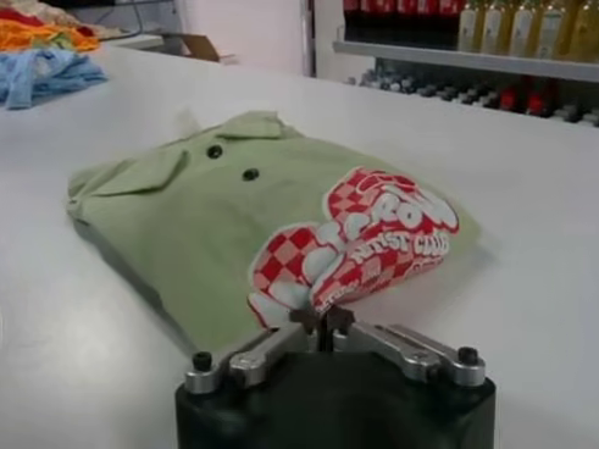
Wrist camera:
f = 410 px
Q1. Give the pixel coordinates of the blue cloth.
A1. [34, 72]

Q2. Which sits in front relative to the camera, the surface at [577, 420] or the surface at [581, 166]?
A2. surface at [577, 420]

